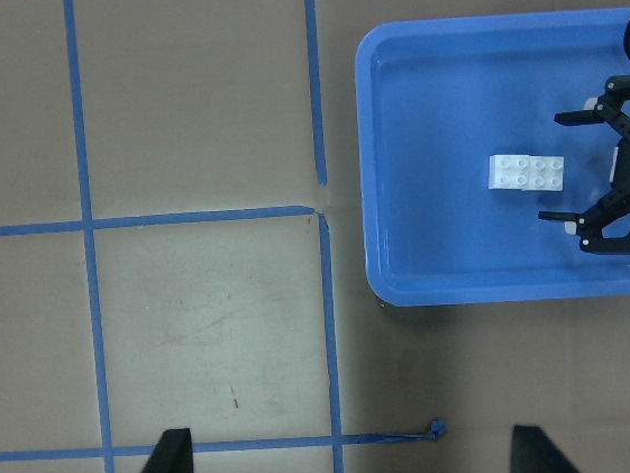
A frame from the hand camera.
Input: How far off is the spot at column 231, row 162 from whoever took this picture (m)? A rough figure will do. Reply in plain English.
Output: In camera coordinates, the spot at column 231, row 162 has a depth of 0.53 metres.
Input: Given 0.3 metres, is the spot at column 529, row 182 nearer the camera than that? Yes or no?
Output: no
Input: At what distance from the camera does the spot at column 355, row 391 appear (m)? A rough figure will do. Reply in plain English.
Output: In camera coordinates, the spot at column 355, row 391 has a depth of 0.53 metres.
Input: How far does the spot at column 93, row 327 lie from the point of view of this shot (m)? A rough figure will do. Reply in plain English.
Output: The distance between the camera and the spot at column 93, row 327 comes out to 0.54 metres.
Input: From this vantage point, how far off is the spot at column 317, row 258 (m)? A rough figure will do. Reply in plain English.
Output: The distance between the lens and the spot at column 317, row 258 is 0.53 metres.
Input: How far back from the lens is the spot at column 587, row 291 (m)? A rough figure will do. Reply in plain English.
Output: The distance between the camera and the spot at column 587, row 291 comes out to 0.49 metres.
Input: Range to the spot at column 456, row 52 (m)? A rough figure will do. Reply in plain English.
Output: Looking through the camera, the spot at column 456, row 52 is about 0.51 metres away.
